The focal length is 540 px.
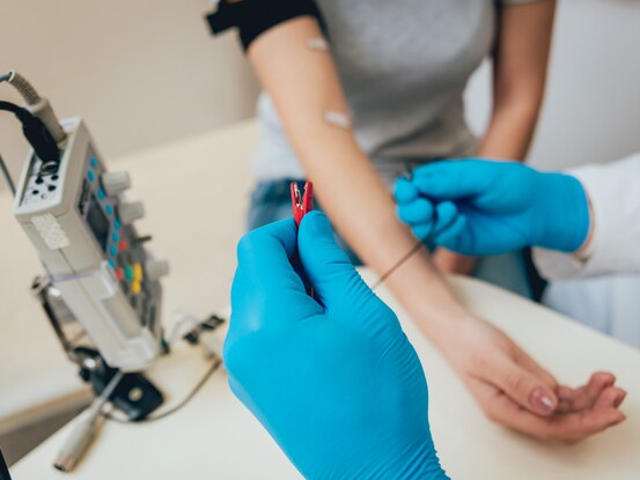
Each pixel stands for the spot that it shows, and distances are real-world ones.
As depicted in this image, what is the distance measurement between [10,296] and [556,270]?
987mm

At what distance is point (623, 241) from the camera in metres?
0.80

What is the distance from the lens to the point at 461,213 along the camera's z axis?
2.58 ft

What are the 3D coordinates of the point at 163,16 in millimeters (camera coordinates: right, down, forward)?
(-427, -611, 1457)

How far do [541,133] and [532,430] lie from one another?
146 cm

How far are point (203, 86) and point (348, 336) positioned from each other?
1.40m

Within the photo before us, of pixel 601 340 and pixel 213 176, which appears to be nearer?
pixel 601 340

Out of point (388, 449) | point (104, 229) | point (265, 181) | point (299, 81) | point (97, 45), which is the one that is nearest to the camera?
point (388, 449)

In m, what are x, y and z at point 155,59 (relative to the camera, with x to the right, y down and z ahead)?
(-0.45, -0.50, 1.47)

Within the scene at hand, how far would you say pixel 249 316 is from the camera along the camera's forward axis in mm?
390

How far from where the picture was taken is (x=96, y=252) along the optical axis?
1.74 ft

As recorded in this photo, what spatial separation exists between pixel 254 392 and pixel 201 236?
2.82ft

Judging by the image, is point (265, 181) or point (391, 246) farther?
point (265, 181)

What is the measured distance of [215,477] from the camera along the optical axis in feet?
1.76

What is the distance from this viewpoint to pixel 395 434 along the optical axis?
396mm

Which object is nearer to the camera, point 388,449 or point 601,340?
point 388,449

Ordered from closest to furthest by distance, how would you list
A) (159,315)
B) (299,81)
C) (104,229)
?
(104,229)
(159,315)
(299,81)

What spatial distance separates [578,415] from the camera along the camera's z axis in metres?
0.54

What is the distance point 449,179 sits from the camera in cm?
72

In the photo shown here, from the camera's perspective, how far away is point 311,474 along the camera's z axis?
402mm

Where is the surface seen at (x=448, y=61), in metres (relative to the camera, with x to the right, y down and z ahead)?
(0.22, -0.31, 0.94)

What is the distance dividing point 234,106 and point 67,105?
0.90 metres

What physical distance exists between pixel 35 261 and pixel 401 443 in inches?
34.5
